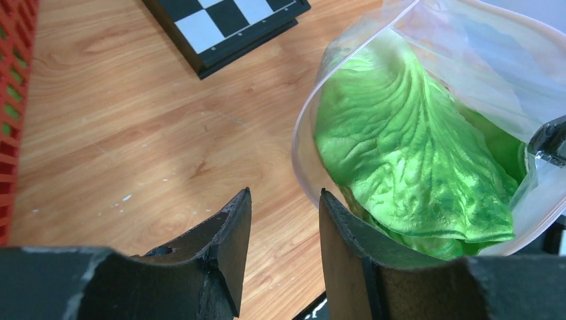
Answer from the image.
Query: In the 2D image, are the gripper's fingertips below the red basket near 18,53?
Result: Yep
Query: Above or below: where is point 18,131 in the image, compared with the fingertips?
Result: Above
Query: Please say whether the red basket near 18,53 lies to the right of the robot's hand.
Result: Nope
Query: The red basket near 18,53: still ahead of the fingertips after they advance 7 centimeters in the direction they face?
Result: Yep
